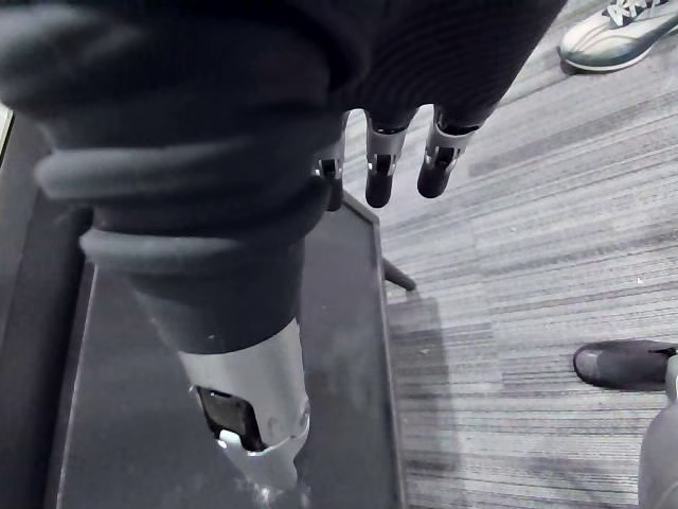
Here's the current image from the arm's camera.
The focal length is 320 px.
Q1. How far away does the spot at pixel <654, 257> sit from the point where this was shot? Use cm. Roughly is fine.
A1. 50

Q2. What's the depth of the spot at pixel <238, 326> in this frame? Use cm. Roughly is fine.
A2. 6

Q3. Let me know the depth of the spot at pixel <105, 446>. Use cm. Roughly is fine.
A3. 15

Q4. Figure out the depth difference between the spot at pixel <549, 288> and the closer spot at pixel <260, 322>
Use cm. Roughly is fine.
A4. 51

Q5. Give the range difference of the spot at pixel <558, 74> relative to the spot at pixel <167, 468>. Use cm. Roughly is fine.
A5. 49

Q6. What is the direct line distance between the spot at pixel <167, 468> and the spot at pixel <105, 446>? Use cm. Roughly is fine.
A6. 4

